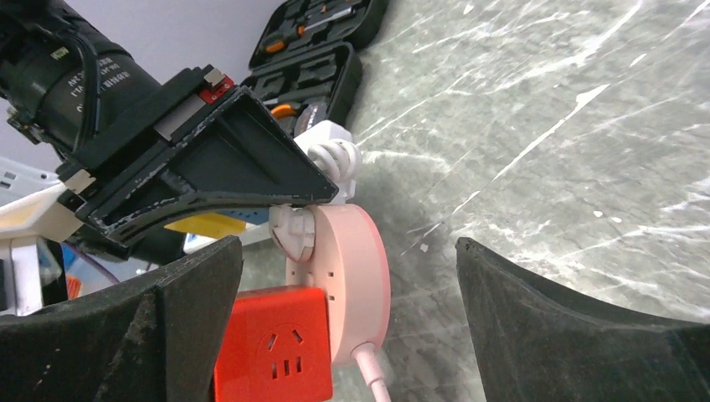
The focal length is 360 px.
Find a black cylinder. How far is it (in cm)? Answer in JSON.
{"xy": [43, 85], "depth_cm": 16.7}
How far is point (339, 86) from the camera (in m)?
0.403
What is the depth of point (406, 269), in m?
0.294
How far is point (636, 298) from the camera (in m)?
0.198
